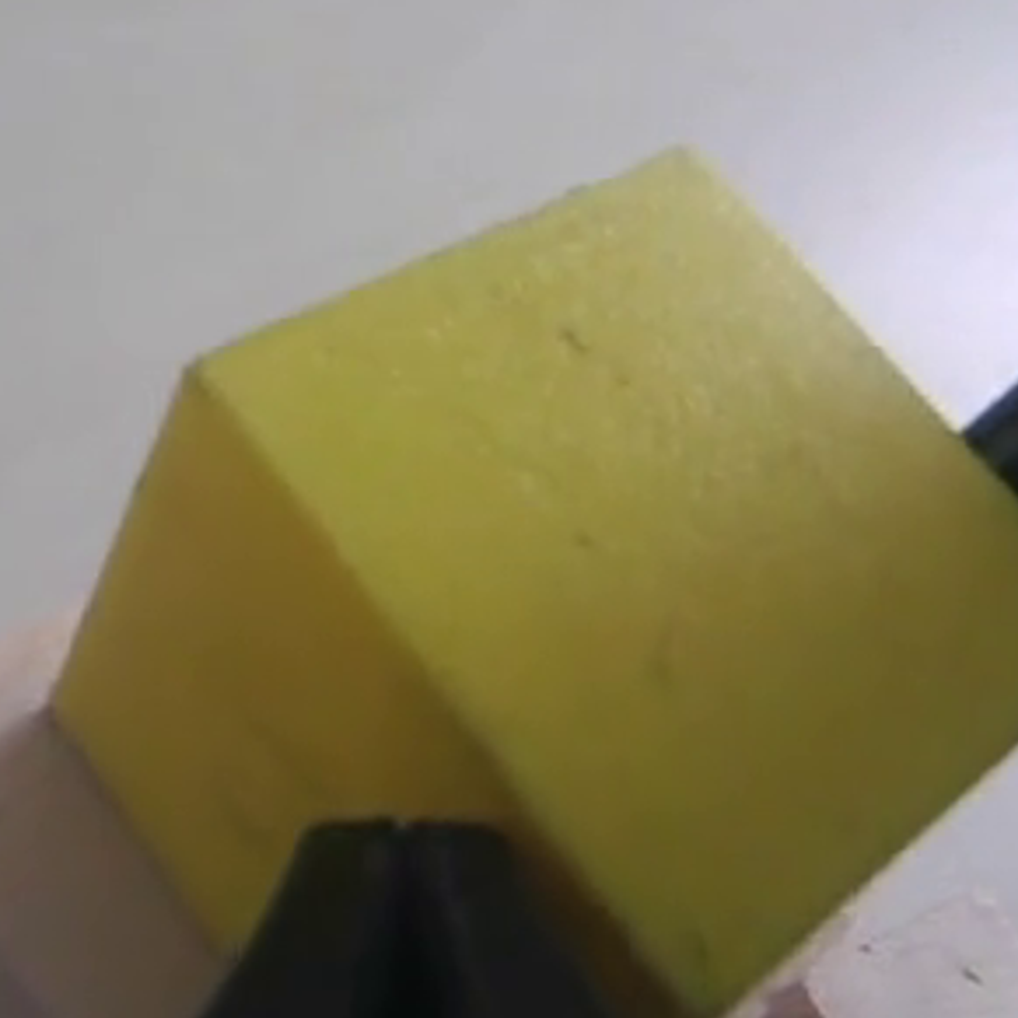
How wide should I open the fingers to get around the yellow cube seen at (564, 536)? 55 millimetres
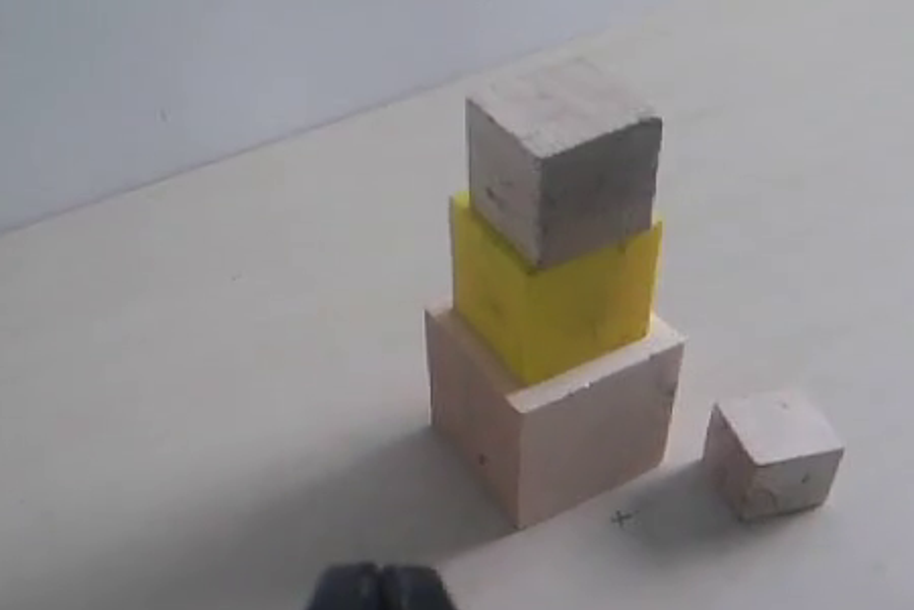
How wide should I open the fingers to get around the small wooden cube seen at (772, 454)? 56 millimetres
